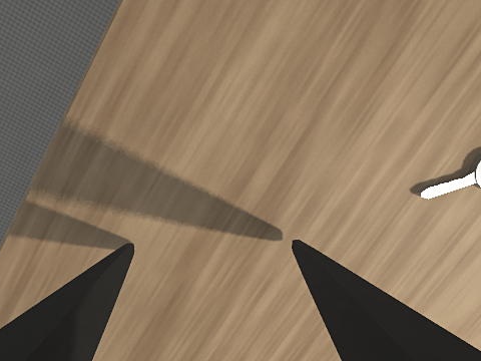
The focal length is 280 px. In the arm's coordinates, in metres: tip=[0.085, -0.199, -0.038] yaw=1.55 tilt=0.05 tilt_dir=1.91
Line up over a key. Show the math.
Key: at (479, 174)
Spot straight below the gripper: (212, 243)
Offset right in the image ≈ 0.124 m
Offset up in the image ≈ 0.031 m
Image right, in the arm's axes = (cos(yaw), sin(yaw)) = (cos(1.55), sin(1.55)) = (0.021, 1.000)
Image up, in the arm's axes = (-sin(yaw), cos(yaw)) = (-1.000, 0.021)
Move = offset right × image right + offset up × image up = 0.124 × (0.021, 1.000) + 0.031 × (-1.000, 0.021) = (-0.028, 0.125) m
Target = tip + move = (0.085, -0.199) + (-0.028, 0.125) = (0.057, -0.074) m
Length of the move = √((-0.028)² + 0.125²) = 0.128 m
Lined up already (within 0.02 m)? 0.128 ≥ 0.02, so no
